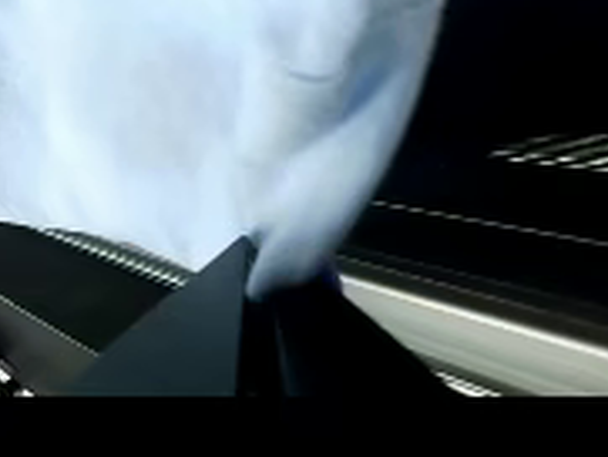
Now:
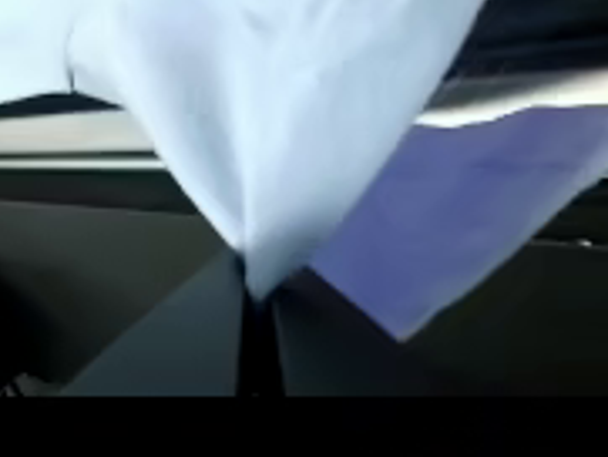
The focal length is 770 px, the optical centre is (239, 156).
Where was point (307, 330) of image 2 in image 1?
on the gripper
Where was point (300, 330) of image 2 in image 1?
on the gripper
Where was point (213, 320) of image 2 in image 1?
on the gripper
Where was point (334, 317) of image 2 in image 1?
on the gripper
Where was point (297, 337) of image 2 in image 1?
on the gripper
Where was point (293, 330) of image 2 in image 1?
on the gripper
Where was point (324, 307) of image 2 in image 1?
on the gripper
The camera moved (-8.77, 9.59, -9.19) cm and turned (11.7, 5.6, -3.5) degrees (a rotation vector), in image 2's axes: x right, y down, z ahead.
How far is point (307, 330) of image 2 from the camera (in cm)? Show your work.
Match in image 1: it moves with the camera, so can't triangulate
Depth by eye ~ 11.7 cm
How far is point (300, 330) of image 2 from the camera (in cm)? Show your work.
Match in image 1: it moves with the camera, so can't triangulate
Depth by eye ~ 11.8 cm
